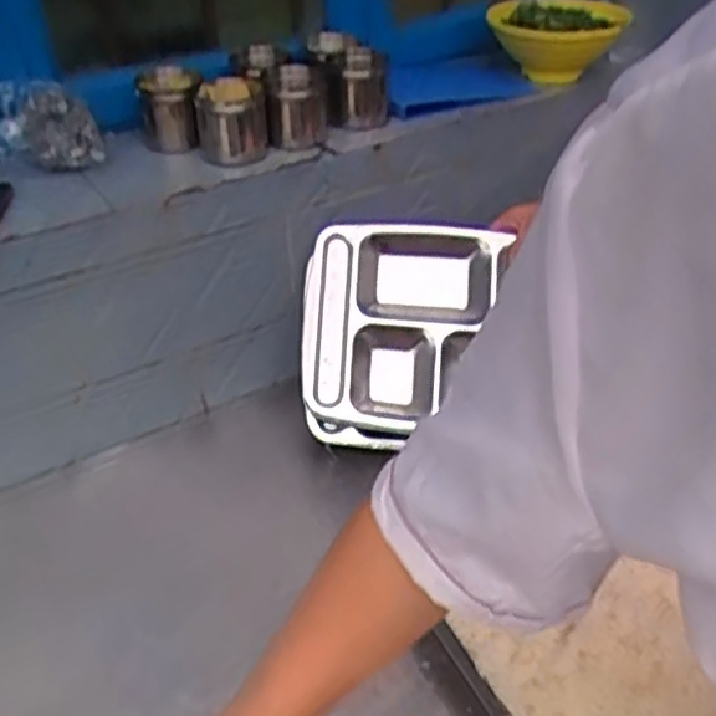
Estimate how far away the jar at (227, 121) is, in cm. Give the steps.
Opposite edges: (231, 75), (231, 167)
True span ≈ 10.4 cm
Span in pixels = 167 − 75 = 92 px
Focal length ≈ 820 px
Depth = focal length × true span ÷ span in pixels = 820 × 10.4 ÷ 92 = 92.7 cm
